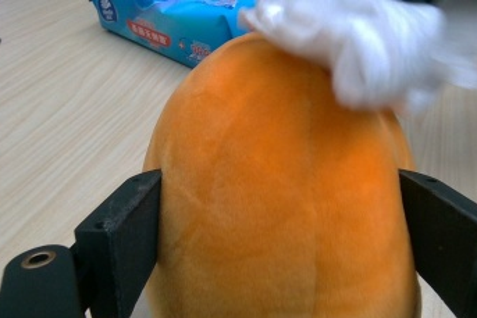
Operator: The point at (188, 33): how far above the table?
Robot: 40 millimeters
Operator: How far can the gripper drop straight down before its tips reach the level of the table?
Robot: 73 millimeters
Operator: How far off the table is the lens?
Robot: 164 millimeters
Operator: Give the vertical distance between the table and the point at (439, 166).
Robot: 0 millimeters
